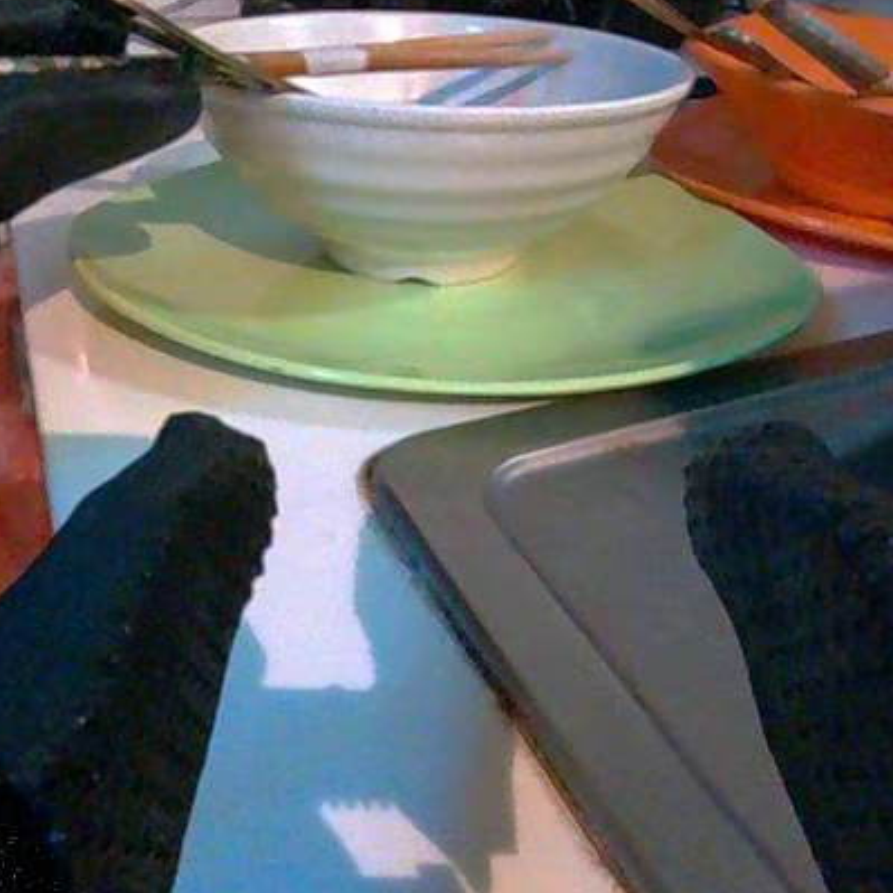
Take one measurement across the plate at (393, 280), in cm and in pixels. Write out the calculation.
Real size ≈ 21.6 cm
Endpoints: (75, 269), (818, 295)
Size in pixels = √((818 − 75)² + (295 − 269)²) = 743 px
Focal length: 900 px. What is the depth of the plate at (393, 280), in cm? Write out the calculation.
Distance from the camera = focal length × real size / size in pixels = 900 × 21.6 / 743 = 26.2 cm
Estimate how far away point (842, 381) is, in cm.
24.7
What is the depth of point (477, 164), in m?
0.224
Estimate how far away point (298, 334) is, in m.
0.246
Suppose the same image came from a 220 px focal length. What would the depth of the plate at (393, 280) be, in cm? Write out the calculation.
Distance from the camera = focal length × real size / size in pixels = 220 × 21.6 / 743 = 6.4 cm
